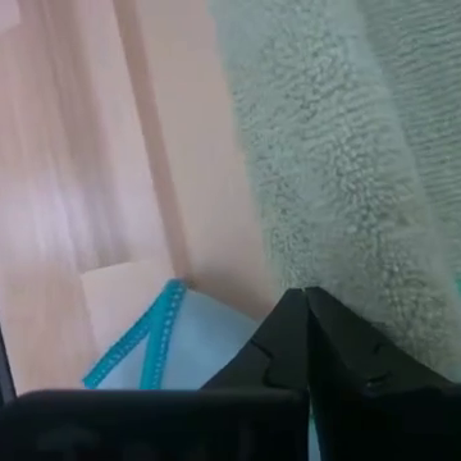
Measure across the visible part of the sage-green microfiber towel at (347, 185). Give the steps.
Actual size: about 4.6 cm
Endpoints: (262, 218), (414, 161)
Size in pixels = sqrt((414 - 262)^2 + (218 - 161)^2) = 162 px
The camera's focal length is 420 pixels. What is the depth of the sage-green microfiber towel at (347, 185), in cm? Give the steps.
Distance = focal length * actual size / size in pixels = 420 * 4.6 / 162 = 11.9 cm
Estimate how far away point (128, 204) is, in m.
0.147
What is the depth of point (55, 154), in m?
0.158
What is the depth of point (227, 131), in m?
0.130
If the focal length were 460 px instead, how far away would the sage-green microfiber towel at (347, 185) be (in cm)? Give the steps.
Distance = focal length * actual size / size in pixels = 460 * 4.6 / 162 = 13.1 cm
